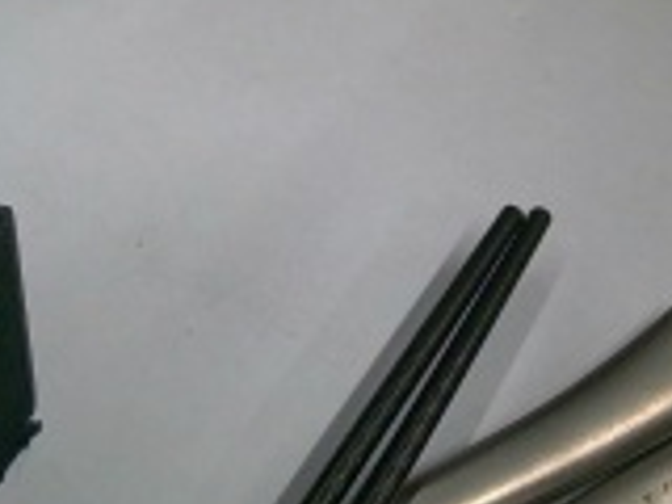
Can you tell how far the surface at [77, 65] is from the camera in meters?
Its depth is about 0.194 m.
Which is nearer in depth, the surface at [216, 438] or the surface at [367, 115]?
Closer: the surface at [216, 438]
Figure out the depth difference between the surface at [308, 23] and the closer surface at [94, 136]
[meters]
0.031 m more distance.
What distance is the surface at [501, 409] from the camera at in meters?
About 0.158 m.
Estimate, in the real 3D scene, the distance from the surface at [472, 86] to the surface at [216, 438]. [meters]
Best guess: 0.103 m.
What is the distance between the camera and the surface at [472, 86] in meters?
Maybe 0.208 m.
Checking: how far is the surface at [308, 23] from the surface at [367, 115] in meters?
Straight line: 0.032 m.
